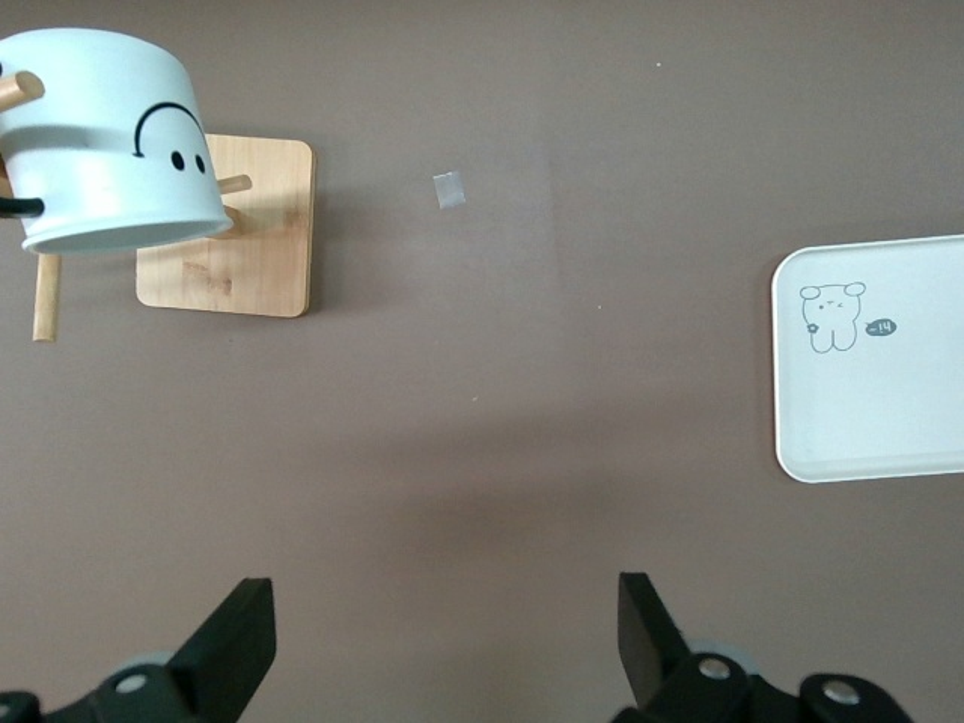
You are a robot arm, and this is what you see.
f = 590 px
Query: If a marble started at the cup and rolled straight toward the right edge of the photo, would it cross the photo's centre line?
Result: Yes.
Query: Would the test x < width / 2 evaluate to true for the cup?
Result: Yes.
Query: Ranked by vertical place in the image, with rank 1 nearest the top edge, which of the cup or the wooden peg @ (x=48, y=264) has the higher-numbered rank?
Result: The wooden peg.
